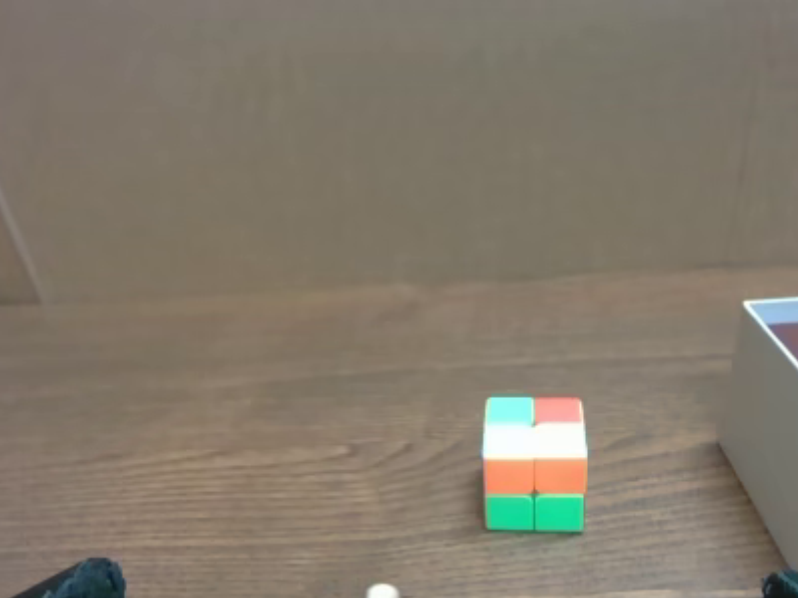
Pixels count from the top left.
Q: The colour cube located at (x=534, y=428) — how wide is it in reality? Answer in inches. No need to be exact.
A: 2 inches
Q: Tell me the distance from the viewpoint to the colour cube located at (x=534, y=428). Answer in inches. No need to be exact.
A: 13 inches
